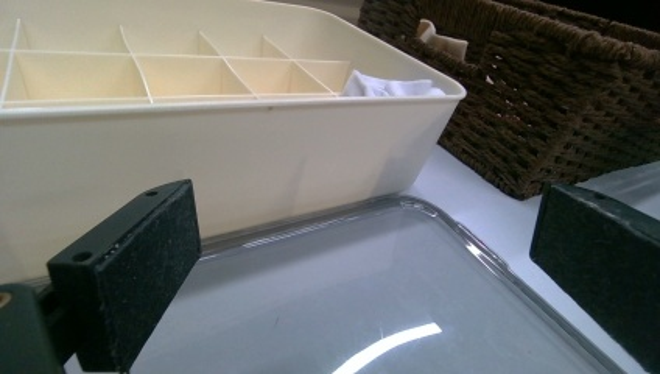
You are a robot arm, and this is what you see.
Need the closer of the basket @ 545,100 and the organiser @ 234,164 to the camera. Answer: the organiser
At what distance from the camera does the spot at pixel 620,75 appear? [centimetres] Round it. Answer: 20 centimetres
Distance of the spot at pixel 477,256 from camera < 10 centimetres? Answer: no
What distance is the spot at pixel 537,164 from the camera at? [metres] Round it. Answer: 0.25 metres
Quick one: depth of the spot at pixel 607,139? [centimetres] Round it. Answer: 29 centimetres
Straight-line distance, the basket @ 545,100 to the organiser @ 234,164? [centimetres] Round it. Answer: 22 centimetres
